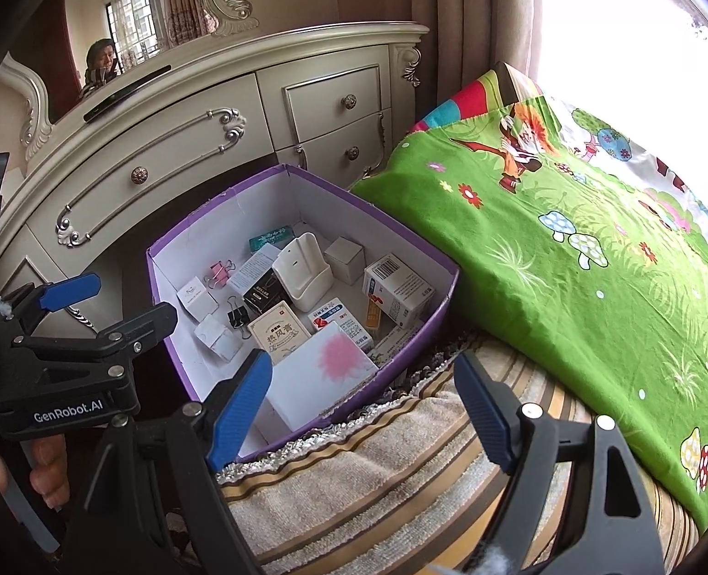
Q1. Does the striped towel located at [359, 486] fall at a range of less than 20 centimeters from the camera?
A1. Yes.

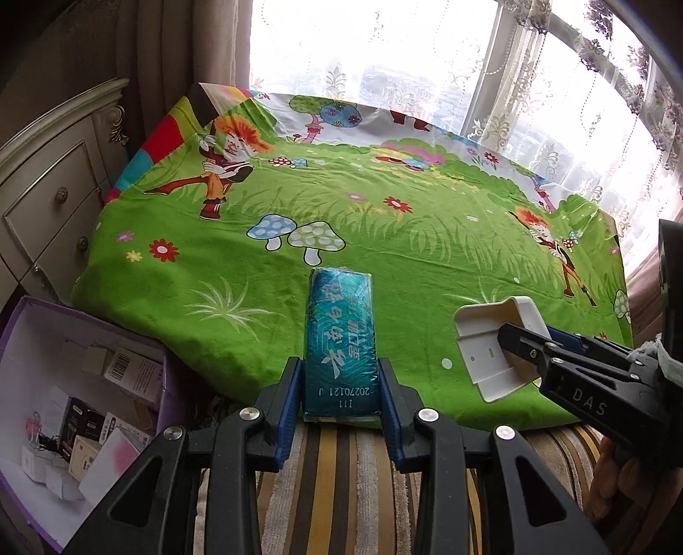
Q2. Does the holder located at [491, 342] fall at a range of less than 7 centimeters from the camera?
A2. No.

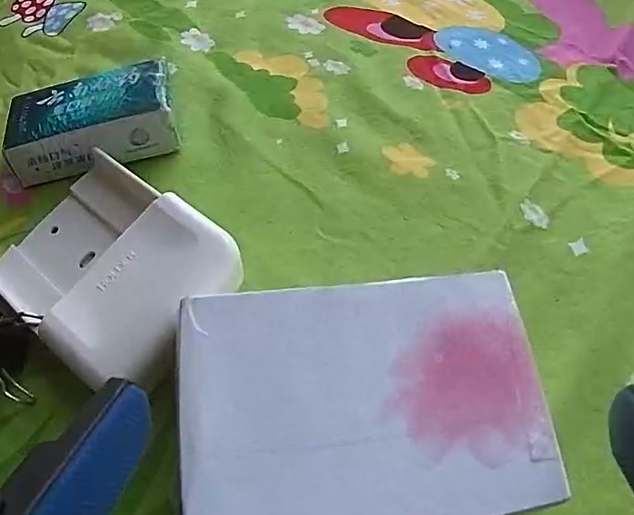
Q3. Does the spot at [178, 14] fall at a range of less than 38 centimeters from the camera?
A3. Yes.

